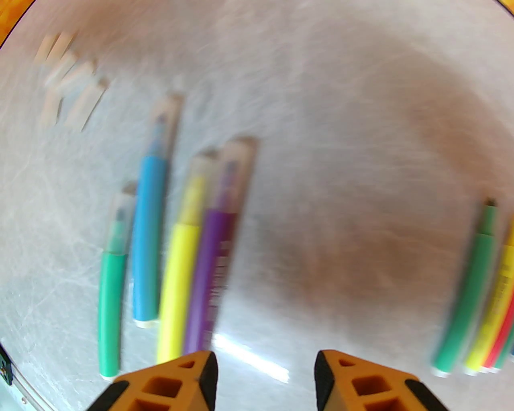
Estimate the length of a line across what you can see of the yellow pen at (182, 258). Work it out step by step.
Real size ≈ 1.5 cm
Edges: (167, 256), (195, 261)
Size in pixels = √((195 - 167)² + (261 - 256)²) = 28 px
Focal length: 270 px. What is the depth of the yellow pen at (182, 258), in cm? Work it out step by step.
Depth = focal length · real size / size in pixels = 270 · 1.5 / 28 = 14.5 cm
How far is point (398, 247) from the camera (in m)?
0.139
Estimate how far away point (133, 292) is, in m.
0.138
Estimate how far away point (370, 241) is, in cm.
14.0
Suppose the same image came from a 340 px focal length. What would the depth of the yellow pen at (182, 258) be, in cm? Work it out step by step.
Depth = focal length · real size / size in pixels = 340 · 1.5 / 28 = 18.2 cm
